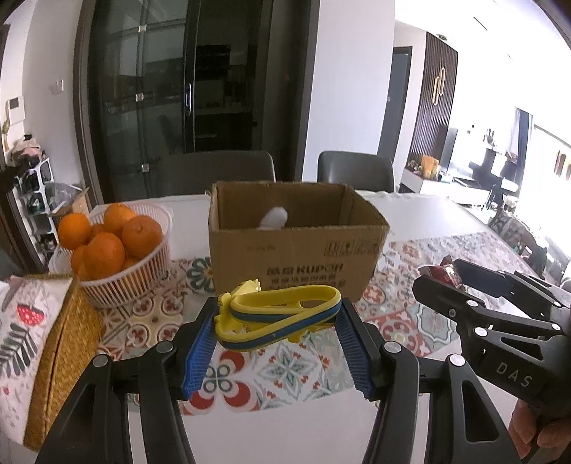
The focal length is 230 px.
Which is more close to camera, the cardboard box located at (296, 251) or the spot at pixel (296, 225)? That's the cardboard box located at (296, 251).
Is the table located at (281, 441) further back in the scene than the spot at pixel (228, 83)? No
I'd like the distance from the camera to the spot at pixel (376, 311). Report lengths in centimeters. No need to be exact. Somewhere near 36 cm.
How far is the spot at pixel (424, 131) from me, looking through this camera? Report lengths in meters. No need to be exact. 2.44 m.
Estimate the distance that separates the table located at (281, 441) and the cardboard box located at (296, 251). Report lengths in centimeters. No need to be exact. I get 23 cm.
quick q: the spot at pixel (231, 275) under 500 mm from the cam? Yes
